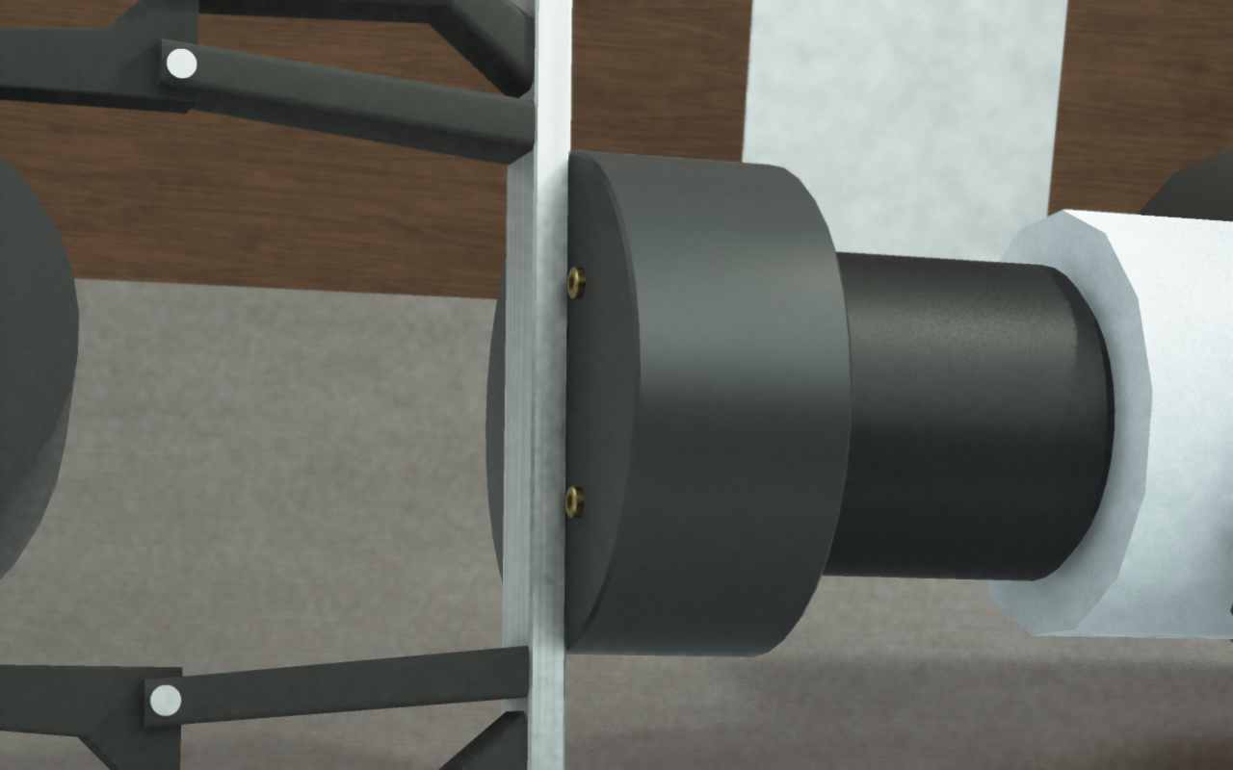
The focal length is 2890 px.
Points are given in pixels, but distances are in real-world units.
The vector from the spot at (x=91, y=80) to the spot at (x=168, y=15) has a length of 0.016m.
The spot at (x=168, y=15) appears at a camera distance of 0.440m.
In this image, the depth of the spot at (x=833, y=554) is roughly 0.458m.
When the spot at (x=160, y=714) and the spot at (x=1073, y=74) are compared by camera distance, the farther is the spot at (x=1073, y=74).
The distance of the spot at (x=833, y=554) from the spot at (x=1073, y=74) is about 3.633m.
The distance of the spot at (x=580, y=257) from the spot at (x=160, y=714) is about 0.095m.
